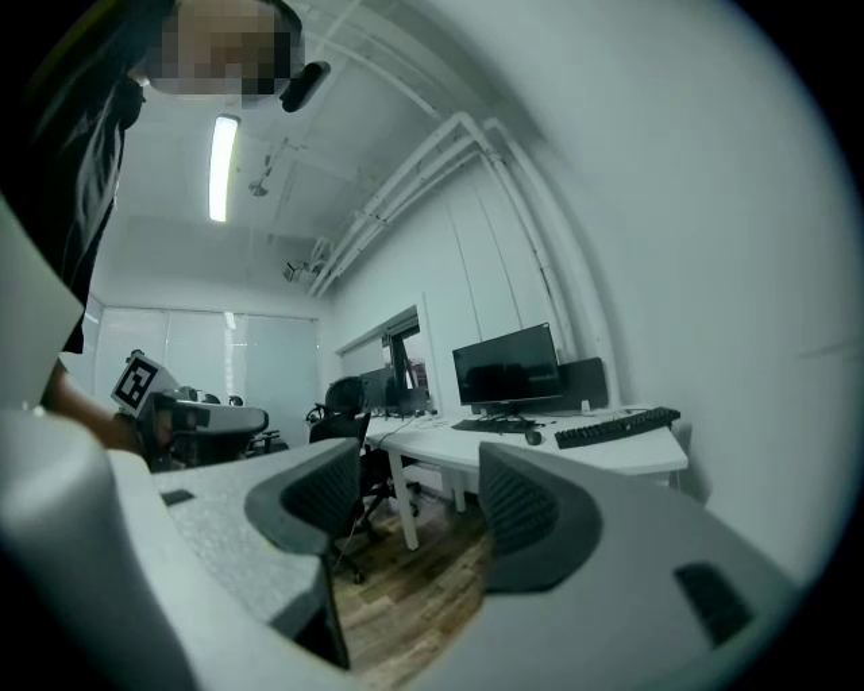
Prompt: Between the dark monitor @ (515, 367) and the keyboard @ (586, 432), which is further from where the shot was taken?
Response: I think the dark monitor.

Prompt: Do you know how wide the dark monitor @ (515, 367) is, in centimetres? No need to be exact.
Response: Approximately 35 cm.

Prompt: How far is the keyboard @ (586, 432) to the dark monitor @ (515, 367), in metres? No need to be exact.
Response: Roughly 0.49 m in a straight line.

